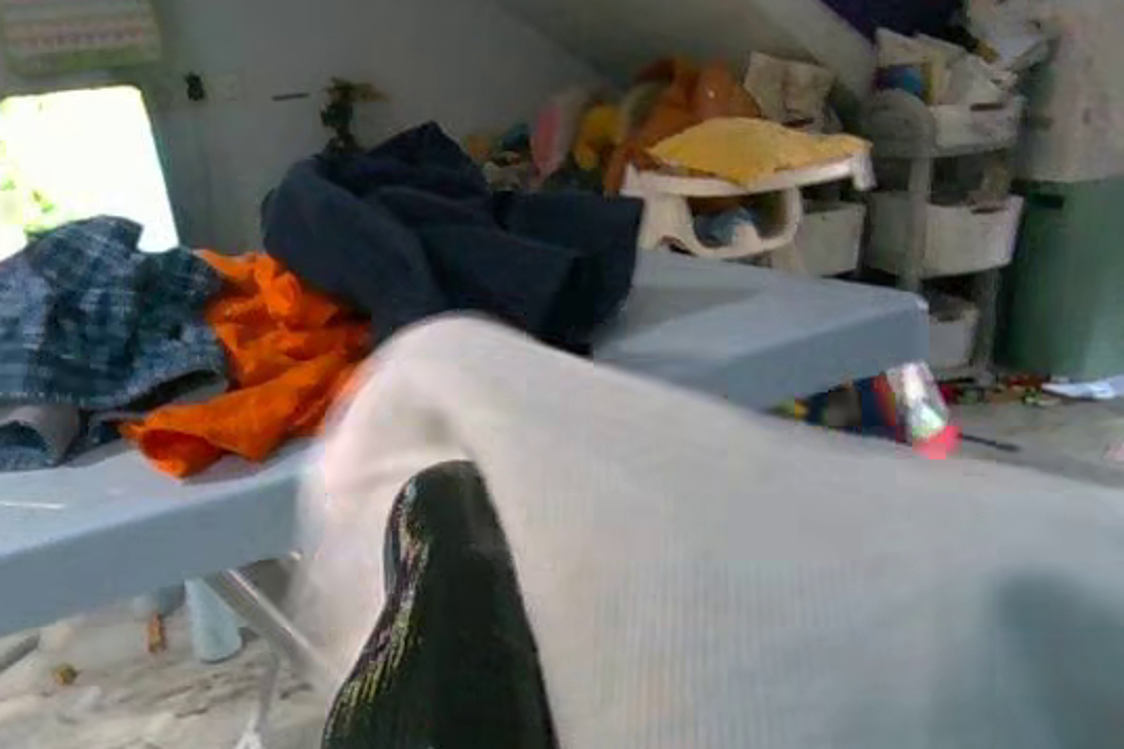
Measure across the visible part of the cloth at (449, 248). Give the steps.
Physical size: about 22.1 cm
Edge pixels: (281, 185), (614, 310)
Size in pixels = sqrt((614 - 281)^2 + (310 - 185)^2) = 356 px
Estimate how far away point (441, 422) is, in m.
0.093
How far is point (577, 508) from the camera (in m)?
0.069
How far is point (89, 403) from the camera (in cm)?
45.9
